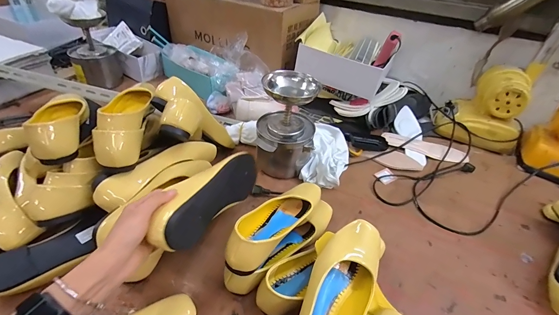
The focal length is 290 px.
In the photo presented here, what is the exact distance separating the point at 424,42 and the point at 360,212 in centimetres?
65.9

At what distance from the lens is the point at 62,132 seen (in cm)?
46.8

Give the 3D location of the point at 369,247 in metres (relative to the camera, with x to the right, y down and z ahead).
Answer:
(0.144, 0.145, 0.462)

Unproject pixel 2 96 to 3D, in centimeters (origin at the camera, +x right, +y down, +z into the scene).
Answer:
(-81.7, -18.0, 84.7)

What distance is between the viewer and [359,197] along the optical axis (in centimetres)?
66.6

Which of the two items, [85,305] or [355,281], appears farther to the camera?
[355,281]

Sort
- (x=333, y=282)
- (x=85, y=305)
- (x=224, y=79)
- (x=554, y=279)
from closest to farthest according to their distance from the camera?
(x=85, y=305) < (x=333, y=282) < (x=554, y=279) < (x=224, y=79)

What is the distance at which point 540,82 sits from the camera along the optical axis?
2.906 ft

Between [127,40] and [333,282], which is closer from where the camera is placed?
[333,282]

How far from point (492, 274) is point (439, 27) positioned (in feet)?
2.428

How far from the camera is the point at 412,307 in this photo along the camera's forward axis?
472mm

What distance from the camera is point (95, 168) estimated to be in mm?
499

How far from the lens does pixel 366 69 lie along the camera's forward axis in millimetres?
820

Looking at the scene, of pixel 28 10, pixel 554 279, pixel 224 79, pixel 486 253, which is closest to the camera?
pixel 554 279

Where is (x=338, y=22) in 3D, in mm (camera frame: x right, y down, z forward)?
(216, -495, 1052)

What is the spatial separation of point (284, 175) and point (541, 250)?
1.820ft

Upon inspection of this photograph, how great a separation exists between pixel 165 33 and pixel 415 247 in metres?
1.095

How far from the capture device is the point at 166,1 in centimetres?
105.0

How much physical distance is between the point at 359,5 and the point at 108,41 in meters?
0.919

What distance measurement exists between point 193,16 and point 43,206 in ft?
2.677

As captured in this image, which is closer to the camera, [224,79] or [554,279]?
[554,279]

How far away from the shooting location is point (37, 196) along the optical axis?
0.483 m

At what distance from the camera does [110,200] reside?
48.5cm
